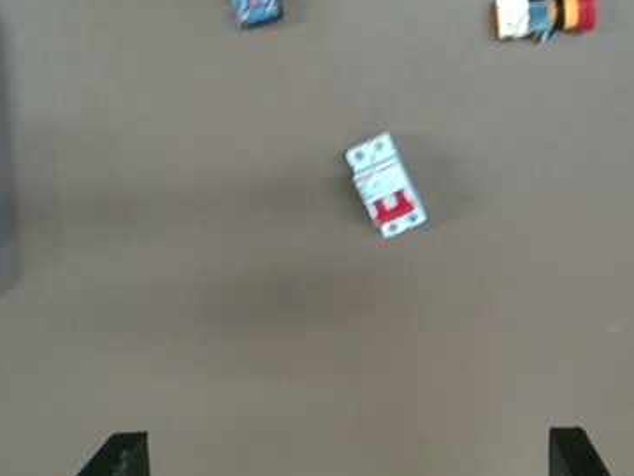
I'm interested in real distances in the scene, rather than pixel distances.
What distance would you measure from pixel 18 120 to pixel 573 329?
521 millimetres

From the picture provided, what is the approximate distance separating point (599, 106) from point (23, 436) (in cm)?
61.1

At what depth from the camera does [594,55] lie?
53.4cm

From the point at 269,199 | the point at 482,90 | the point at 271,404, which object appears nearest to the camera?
the point at 482,90

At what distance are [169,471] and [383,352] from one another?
0.783 ft

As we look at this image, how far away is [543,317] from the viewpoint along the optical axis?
594mm

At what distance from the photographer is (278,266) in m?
0.615

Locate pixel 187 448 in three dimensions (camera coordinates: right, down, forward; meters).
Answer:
(-0.120, 0.198, 0.670)

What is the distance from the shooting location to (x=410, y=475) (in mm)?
647

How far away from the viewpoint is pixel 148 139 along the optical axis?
60.3 centimetres

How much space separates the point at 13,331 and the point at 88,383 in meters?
0.084

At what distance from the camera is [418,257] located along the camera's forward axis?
59.6 cm

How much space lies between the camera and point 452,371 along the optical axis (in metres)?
0.617

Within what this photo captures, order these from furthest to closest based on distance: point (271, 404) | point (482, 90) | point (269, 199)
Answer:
1. point (271, 404)
2. point (269, 199)
3. point (482, 90)

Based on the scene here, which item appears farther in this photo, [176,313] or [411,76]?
[176,313]

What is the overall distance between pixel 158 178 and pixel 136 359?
17.2cm

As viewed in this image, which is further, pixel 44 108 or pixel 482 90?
pixel 44 108

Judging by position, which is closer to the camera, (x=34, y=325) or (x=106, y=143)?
(x=106, y=143)

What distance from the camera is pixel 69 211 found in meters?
0.628

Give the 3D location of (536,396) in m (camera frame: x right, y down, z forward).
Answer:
(0.201, 0.145, 0.612)

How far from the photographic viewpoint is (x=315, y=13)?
21.96 inches

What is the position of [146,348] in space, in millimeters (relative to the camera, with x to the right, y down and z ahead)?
(-154, 100, 650)

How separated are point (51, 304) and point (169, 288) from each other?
11.1 cm
